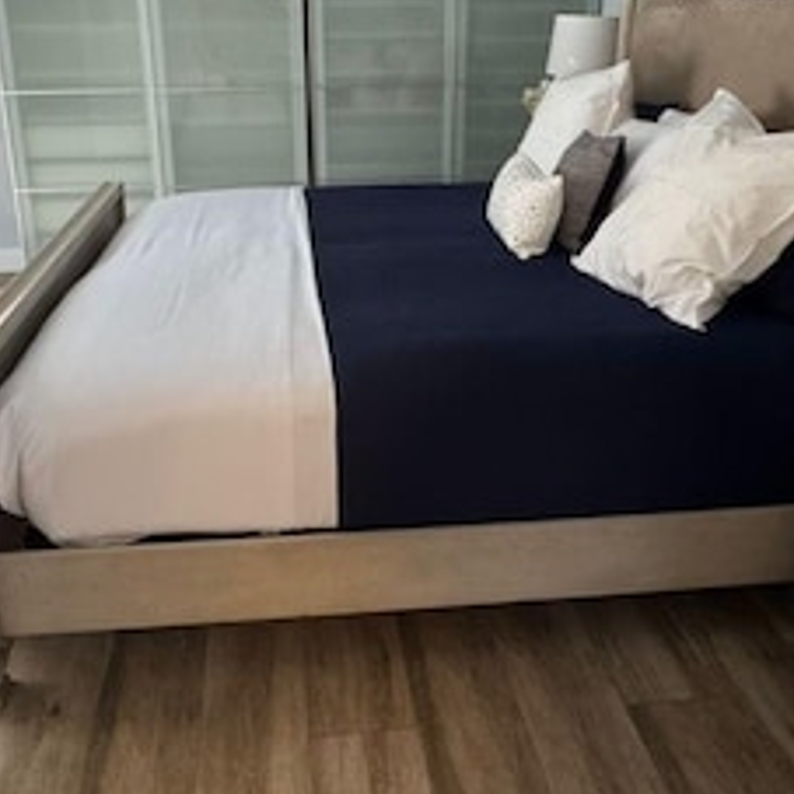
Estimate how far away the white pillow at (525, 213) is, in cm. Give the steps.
Opposite edges: (521, 152), (522, 260)
Physical span ≈ 29.4 cm
Span in pixels = sqrt((522 - 521)^2 + (260 - 152)^2) = 108 px
Focal length ≈ 900 px
Distance from the camera = focal length * physical span / span in pixels = 900 * 29.4 / 108 = 245.0 cm
